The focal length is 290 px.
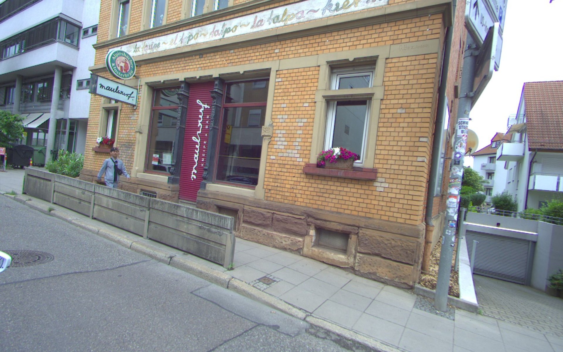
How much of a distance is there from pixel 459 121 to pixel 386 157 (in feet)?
4.17

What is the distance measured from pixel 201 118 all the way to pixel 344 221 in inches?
188

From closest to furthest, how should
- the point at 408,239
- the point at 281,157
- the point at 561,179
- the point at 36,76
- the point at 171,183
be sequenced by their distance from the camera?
the point at 408,239 < the point at 281,157 < the point at 171,183 < the point at 561,179 < the point at 36,76

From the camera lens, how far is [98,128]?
10.1 metres

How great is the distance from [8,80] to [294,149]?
33597 mm

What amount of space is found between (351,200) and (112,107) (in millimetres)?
8707

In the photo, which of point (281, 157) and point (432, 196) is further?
point (281, 157)

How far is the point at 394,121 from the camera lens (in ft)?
16.4

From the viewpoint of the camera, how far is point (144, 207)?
5683mm

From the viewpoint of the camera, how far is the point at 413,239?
4.67 meters

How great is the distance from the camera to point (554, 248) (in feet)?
41.2

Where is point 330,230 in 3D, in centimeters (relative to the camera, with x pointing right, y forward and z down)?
(91, 547, 85)

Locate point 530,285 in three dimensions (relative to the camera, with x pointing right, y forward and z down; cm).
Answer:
(1298, 1516, 511)

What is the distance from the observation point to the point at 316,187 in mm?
5695

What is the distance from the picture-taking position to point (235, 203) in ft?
21.8

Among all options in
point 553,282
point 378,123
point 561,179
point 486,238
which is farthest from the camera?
point 561,179

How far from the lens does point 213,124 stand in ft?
23.9

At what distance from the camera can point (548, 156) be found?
69.7 ft

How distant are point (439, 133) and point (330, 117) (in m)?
2.01

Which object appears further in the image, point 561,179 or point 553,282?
point 561,179

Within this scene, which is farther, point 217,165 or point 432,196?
point 217,165

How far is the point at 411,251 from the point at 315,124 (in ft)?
9.30

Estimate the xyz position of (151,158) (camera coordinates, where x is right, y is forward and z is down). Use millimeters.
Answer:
(-4176, 9174, -779)
